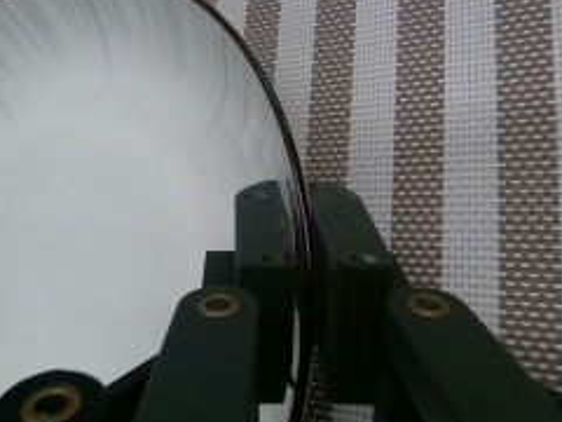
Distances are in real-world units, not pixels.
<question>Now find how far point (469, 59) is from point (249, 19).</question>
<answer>It comes to 6.4 centimeters.</answer>
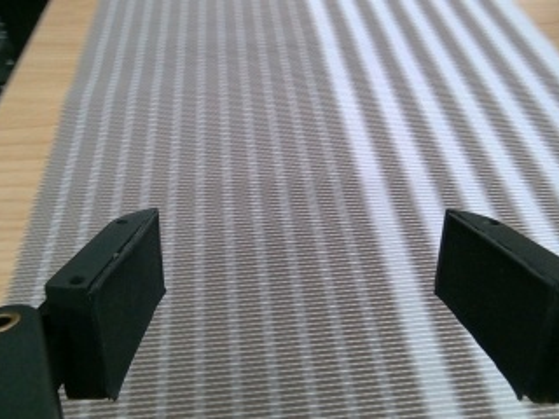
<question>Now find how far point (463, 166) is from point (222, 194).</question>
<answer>It comes to 11.9 centimeters.</answer>
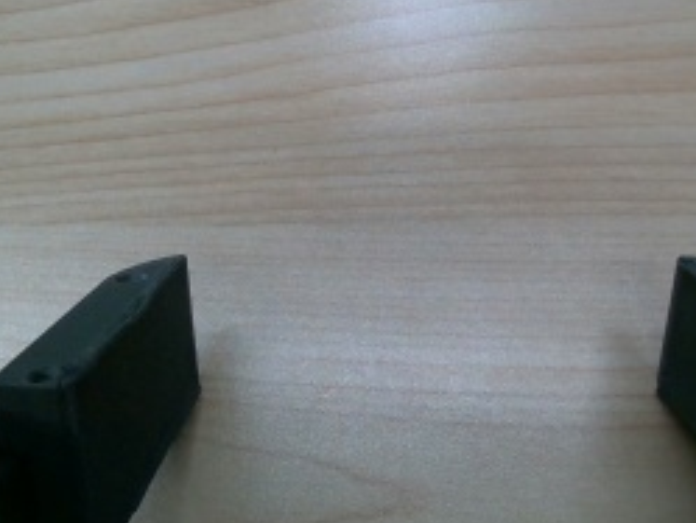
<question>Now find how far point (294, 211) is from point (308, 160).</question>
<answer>It comes to 1.2 centimeters.</answer>
